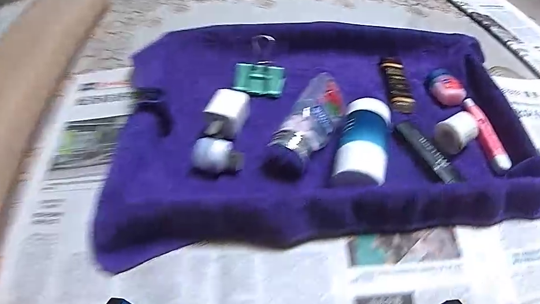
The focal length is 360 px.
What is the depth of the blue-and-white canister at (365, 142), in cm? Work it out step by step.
Real size: about 3.3 cm
Edge pixels: (340, 139), (386, 146)
Size in pixels = sqrt((386 - 340)^2 + (146 - 139)^2) = 47 px
Distance = focal length * real size / size in pixels = 360 * 3.3 / 47 = 25.3 cm
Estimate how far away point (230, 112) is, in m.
0.26
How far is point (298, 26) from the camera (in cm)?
32.9
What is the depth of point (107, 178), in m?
0.23
